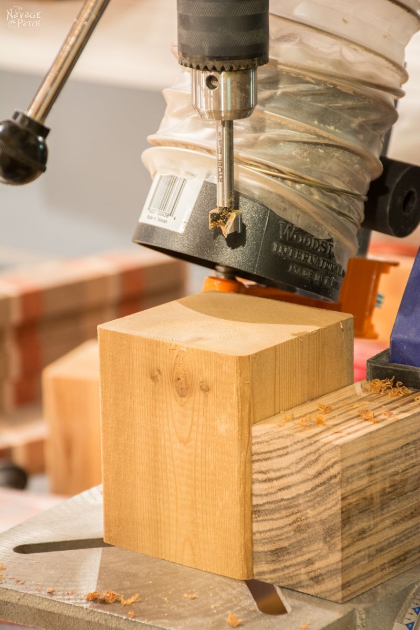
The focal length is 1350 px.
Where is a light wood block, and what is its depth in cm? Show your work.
Position in the image: (204, 416)
Edge pixels: (133, 547), (264, 300)
Size in pixels = √((264 − 133)² + (547 − 300)²) = 280 px
Actual size ≈ 13.5 cm
Distance = focal length × actual size / size in pixels = 1350 × 13.5 / 280 = 65.1 cm
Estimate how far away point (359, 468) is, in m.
0.622
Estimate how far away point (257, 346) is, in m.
0.631
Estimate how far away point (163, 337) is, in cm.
64.4
